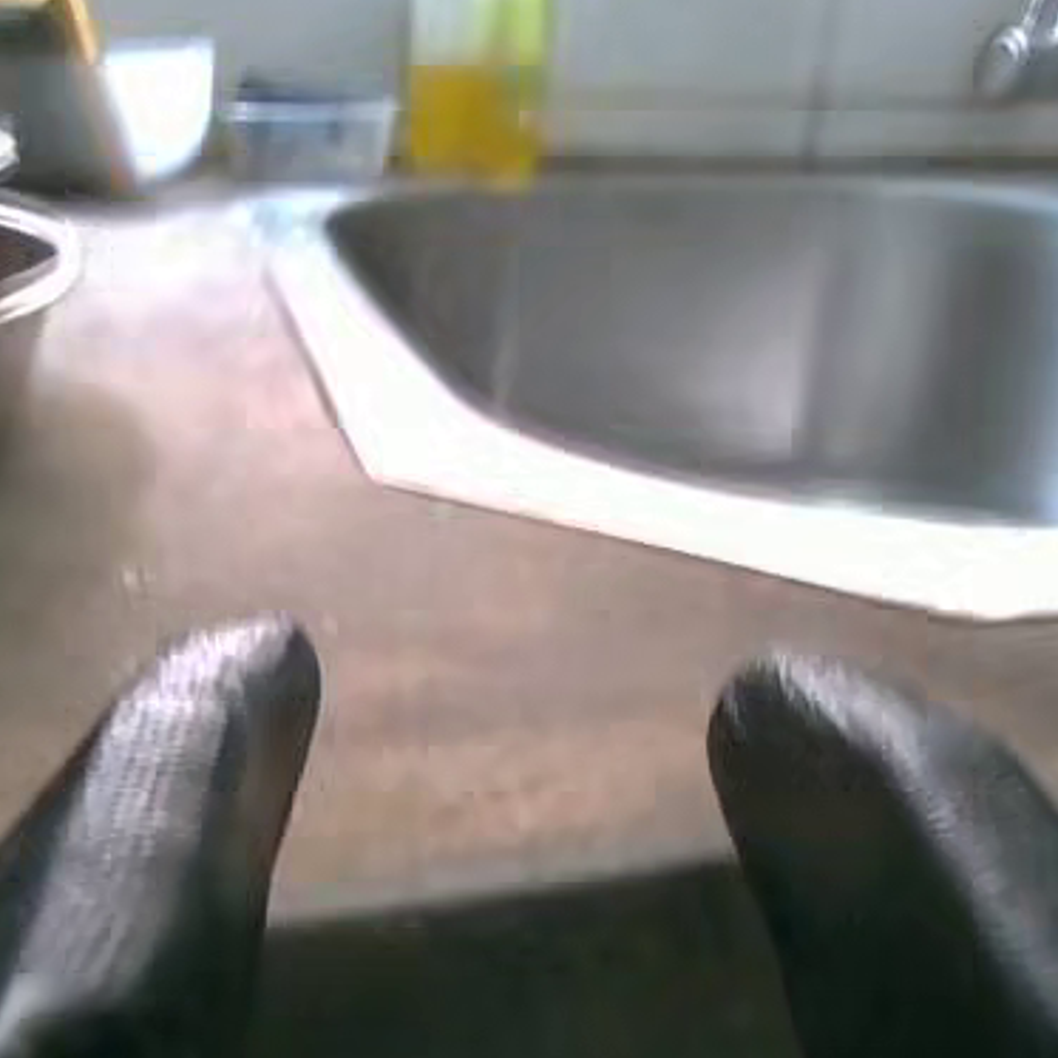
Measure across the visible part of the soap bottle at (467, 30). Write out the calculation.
Real size ≈ 6.9 cm
Endpoints: (413, 27), (552, 36)
Size in pixels = √((552 − 413)² + (36 − 27)²) = 139 px
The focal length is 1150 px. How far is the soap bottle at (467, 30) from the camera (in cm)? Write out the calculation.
Distance from the camera = focal length × real size / size in pixels = 1150 × 6.9 / 139 = 57.1 cm
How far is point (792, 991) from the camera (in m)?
0.087
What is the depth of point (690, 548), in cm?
18.2
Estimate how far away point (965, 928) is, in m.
0.064
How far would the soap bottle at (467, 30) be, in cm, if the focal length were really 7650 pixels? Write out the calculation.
Distance from the camera = focal length × real size / size in pixels = 7650 × 6.9 / 139 = 379.7 cm
